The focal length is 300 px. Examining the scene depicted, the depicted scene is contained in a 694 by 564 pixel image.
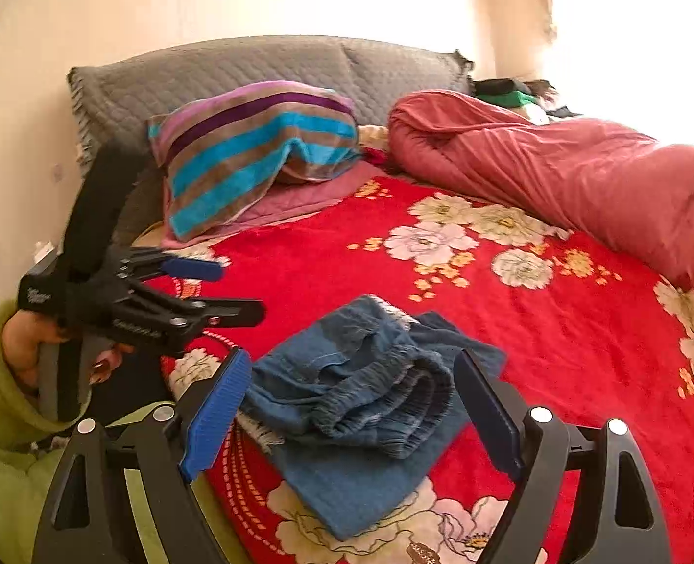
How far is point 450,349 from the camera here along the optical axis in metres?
0.289

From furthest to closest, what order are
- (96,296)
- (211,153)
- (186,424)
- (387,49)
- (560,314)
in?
1. (387,49)
2. (211,153)
3. (560,314)
4. (96,296)
5. (186,424)

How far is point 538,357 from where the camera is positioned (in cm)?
28.6

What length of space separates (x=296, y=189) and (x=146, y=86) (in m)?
0.619

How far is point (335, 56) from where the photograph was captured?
3.323ft

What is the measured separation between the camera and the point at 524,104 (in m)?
1.409

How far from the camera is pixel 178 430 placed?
0.230 ft

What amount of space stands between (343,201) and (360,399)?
626mm

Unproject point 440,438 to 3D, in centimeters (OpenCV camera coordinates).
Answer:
(7.7, 13.2, 21.9)

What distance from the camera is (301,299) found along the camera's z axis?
42.7 cm

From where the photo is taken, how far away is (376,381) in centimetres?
22.3

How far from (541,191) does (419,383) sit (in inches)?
21.13

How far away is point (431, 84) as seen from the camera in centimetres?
135.7

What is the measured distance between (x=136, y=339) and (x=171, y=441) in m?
0.079

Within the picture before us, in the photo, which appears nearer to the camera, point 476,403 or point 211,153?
point 476,403

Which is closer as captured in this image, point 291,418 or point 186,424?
point 186,424

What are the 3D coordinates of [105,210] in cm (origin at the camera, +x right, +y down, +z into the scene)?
(-12.9, -3.7, 11.8)

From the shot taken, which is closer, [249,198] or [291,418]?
[291,418]

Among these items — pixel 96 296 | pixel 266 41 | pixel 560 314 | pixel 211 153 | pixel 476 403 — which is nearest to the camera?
pixel 476 403

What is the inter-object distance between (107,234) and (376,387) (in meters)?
0.210

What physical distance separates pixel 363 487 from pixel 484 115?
939mm

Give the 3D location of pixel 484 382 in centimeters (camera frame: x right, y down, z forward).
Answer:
(4.7, 3.5, 9.1)

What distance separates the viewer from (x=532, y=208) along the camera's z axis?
1.821 ft
